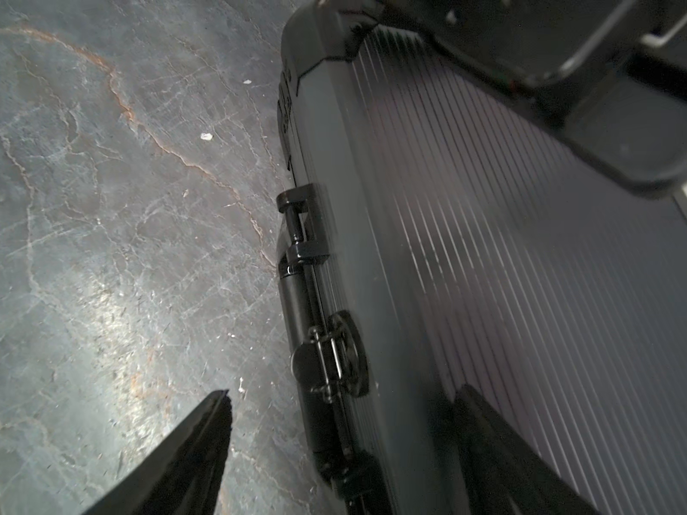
Work out how far the spot at pixel (579, 110) is from the camera's viewpoint. Use metres. No need to be exact. Reply in plain English.
It's 0.06 meters away.
I want to know how far the spot at pixel (457, 339) is from the camera. Use metres. No need to be exact. Reply in plain English.
Roughly 0.11 meters from the viewpoint.
For this image, is the camera closer to the spot at pixel (384, 440) or not, when compared with the spot at pixel (376, 88)?
Yes.
Tell me how far into the scene the spot at pixel (34, 443) sits, measured from the camera. Use metres. No need to be exact. Reply in plain English.
It's 0.15 meters away.
Based on this photo, what's the distance between the spot at pixel (328, 52) and the spot at pixel (579, 110) (metres)? No need to be exact. Reply in plain English.
About 0.10 meters.
Depth to the spot at pixel (300, 42), please. Use metres. No need to be exact. Reply in plain English.
Roughly 0.13 meters from the viewpoint.
Range to the spot at pixel (328, 52) (metres)? No need to be exact. Reply in plain English.
0.13 meters from the camera.
Quick check: how far is the spot at pixel (376, 88) from the spot at pixel (300, 42) (metres)? No need to be exact. Reply in plain English.
That's roughly 0.04 meters.
